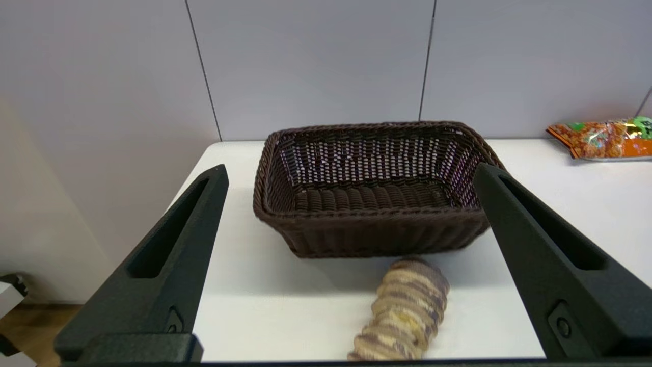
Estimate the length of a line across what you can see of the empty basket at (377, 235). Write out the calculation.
Real size ≈ 19.2 cm
Edge pixels: (375, 123), (381, 256)
Apparent size = √((381 - 375)² + (256 - 123)²) = 133 px
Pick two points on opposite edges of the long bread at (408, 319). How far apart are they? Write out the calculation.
Real size ≈ 6.7 cm
Edge pixels: (373, 303), (437, 333)
Apparent size = √((437 - 373)² + (333 - 303)²) = 71 px
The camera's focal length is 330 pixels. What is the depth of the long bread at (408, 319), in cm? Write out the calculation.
Distance from the camera = focal length · real size / apparent size = 330 · 6.7 / 71 = 31.1 cm
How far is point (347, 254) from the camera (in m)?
0.416
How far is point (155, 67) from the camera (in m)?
0.589
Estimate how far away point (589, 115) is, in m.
0.628
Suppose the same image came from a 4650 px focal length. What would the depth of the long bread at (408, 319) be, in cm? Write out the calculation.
Distance from the camera = focal length · real size / apparent size = 4650 · 6.7 / 71 = 438.8 cm
